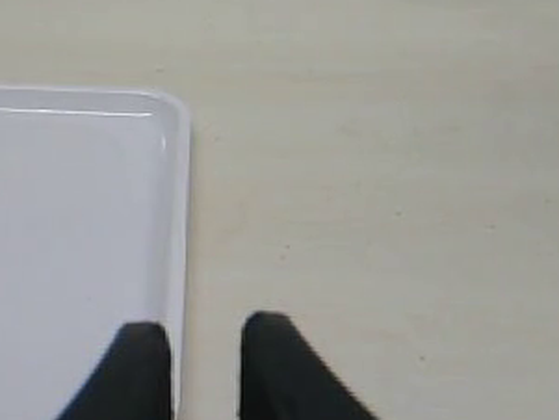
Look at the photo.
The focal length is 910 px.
Seen from the camera, pixel (75, 294) lies at a depth of 0.398 m.
In the real scene, pixel (500, 168) and pixel (75, 294) are separated by 0.240 m, point to point.
In this image, pixel (500, 168) is behind pixel (264, 264) by roughly 0.082 m.
Pixel (338, 188) has a depth from the camera of 0.477 m.
Measured in 3D, the distance from pixel (299, 216) to pixel (264, 264) is 0.042 m.
Pixel (195, 95) has a depth from the camera of 0.542 m.
Looking through the camera, pixel (299, 216) is about 0.456 m away.
